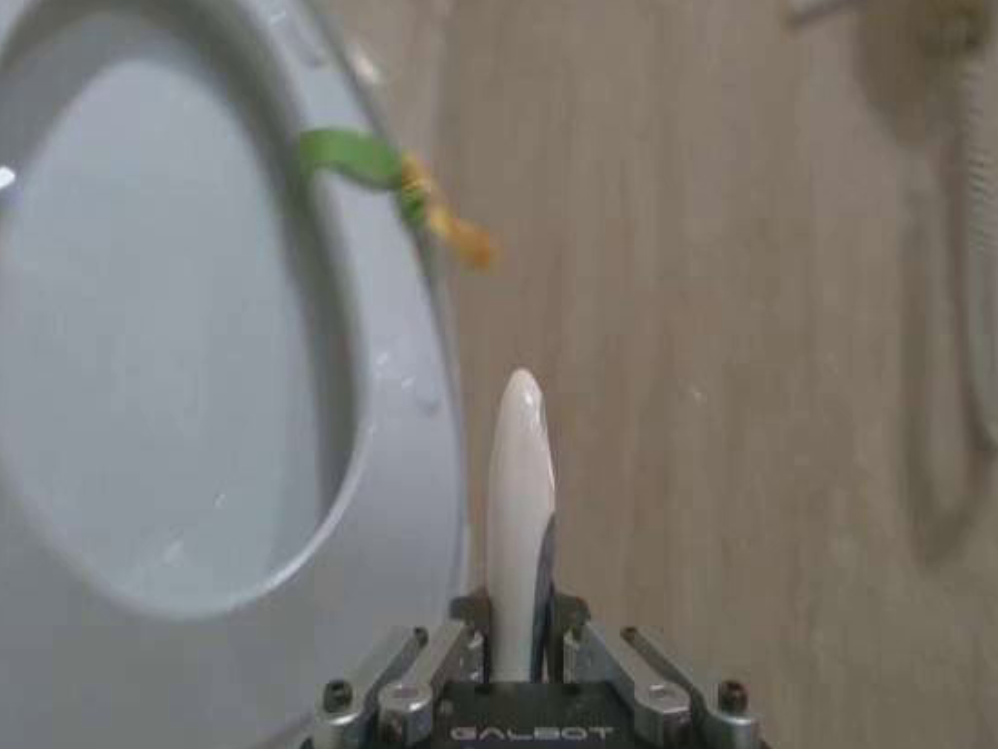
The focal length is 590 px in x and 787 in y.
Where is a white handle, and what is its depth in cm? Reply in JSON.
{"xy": [520, 513], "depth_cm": 19.5}
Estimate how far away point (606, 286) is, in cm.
76.5
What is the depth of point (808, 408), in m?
0.597
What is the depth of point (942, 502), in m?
0.517
